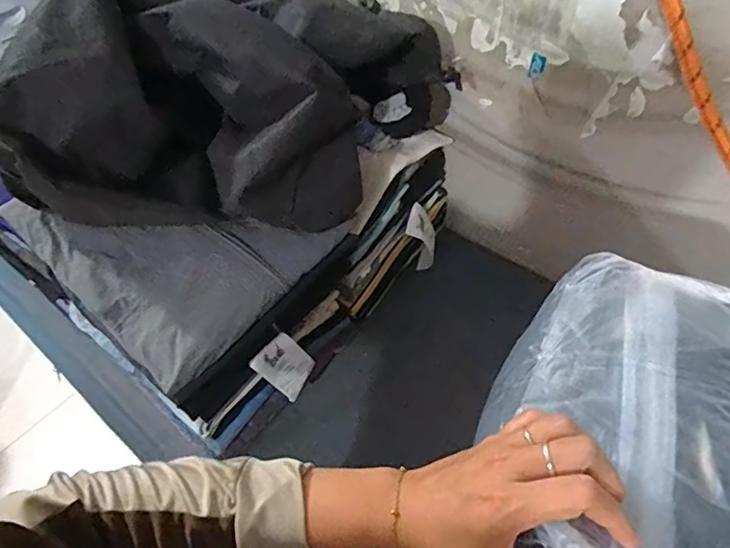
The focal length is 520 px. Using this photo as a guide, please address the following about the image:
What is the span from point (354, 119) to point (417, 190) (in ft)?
0.714

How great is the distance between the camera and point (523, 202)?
82.0cm

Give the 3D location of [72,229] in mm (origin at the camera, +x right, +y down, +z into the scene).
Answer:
(-342, -52, 592)

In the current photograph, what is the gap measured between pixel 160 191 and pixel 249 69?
0.571 ft

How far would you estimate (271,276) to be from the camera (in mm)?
573

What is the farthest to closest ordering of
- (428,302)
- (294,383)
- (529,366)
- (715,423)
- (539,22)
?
(428,302) → (294,383) → (539,22) → (529,366) → (715,423)

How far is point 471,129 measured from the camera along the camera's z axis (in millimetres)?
776

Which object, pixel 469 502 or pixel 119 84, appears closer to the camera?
pixel 469 502

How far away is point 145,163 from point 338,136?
22.1 centimetres

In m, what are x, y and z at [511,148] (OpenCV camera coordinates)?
(0.215, -0.186, 0.762)

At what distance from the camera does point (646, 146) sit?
2.045 feet

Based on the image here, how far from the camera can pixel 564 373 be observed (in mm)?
360

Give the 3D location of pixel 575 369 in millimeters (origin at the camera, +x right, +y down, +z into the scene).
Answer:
(143, 64, 360)

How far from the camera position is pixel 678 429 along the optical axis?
0.321 metres

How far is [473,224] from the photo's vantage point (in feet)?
2.982

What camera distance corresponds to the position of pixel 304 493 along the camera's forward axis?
326mm

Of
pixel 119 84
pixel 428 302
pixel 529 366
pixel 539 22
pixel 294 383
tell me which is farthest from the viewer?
pixel 428 302

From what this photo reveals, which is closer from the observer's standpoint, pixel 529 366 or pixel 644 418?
pixel 644 418

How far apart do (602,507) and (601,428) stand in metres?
0.071

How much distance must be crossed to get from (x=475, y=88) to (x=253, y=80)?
0.327m

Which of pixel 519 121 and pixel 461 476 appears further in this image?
pixel 519 121

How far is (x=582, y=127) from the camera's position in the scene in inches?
25.73

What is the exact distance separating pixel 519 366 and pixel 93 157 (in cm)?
45.9
